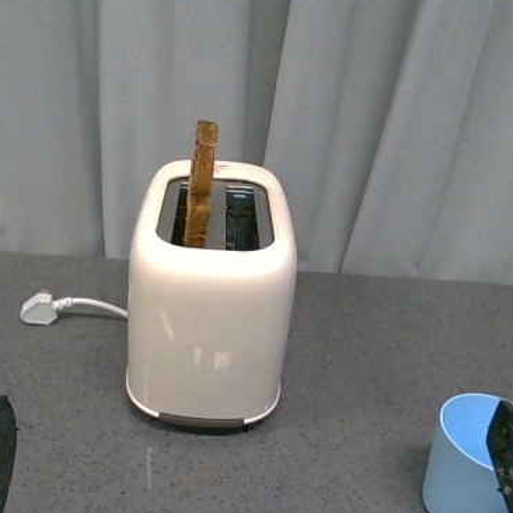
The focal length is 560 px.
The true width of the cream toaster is 12.1 cm.
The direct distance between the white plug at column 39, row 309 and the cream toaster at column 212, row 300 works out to 25.3 cm.
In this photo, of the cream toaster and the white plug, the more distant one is the white plug.
